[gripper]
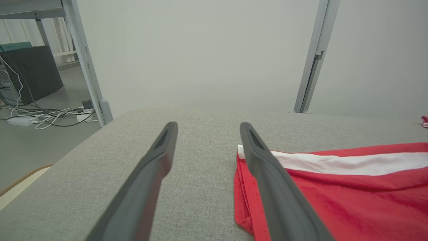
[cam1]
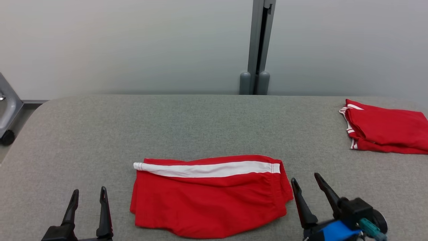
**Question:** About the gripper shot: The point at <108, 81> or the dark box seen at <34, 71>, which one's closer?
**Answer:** The point at <108, 81>.

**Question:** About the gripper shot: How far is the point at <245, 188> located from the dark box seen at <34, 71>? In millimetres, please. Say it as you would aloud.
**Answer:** Two thousand one hundred forty-one millimetres.

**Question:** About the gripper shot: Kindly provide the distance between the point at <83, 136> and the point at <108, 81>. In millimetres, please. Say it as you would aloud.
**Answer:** Four hundred ninety millimetres.

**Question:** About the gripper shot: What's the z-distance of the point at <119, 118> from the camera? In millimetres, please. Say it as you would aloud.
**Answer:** Four hundred seventy-two millimetres.

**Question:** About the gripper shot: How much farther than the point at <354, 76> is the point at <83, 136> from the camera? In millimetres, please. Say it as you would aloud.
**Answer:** Three hundred ninety-seven millimetres.

